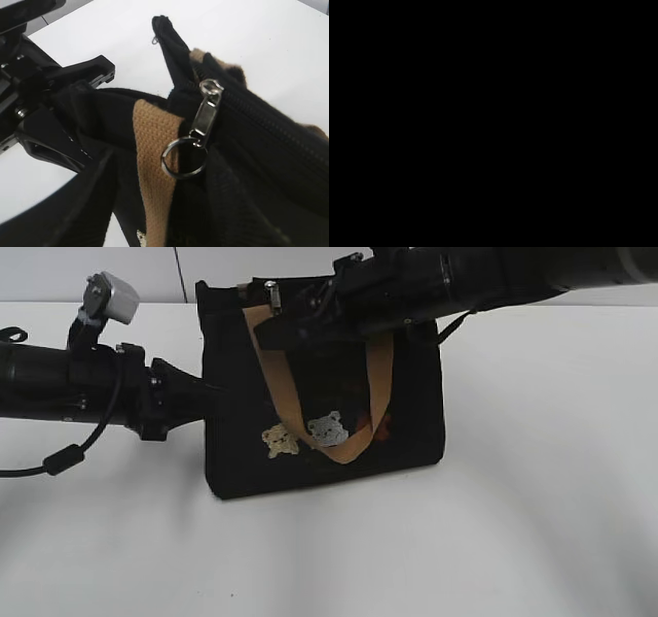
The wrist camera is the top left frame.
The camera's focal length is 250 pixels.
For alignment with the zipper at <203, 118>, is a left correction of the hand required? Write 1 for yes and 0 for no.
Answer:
0
